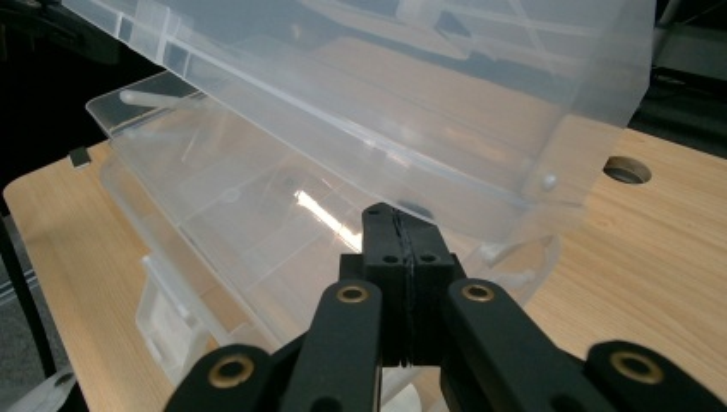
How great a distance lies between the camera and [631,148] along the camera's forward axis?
1.421 ft

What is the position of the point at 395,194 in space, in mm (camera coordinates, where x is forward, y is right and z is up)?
(115, 10, 4)

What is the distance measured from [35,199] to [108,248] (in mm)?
154

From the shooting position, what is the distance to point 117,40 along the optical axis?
0.26m

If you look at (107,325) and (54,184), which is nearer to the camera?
(107,325)

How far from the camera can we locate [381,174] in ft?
0.40

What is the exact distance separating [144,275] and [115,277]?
0.094ft

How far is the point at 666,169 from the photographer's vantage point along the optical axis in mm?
405

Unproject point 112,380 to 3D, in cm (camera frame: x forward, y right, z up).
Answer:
(28.0, -19.0, -13.1)

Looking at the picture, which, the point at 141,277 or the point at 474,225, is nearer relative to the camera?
the point at 474,225

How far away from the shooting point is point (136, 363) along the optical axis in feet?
0.95

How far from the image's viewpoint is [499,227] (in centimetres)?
9.6

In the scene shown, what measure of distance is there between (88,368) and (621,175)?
21.11 inches

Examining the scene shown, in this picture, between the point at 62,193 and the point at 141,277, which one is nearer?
the point at 141,277

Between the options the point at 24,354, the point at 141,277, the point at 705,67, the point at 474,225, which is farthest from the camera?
the point at 705,67

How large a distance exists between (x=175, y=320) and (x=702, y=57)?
178.8 centimetres

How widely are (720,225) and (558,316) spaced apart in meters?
0.20

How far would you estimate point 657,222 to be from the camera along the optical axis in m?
0.35

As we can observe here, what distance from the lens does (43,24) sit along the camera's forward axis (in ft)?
0.79

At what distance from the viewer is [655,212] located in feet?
1.19

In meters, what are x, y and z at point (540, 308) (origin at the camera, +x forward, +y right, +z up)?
(0.299, 0.144, -0.081)

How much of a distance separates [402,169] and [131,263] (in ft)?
1.14

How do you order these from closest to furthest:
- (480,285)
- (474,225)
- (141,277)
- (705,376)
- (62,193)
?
(480,285)
(474,225)
(705,376)
(141,277)
(62,193)
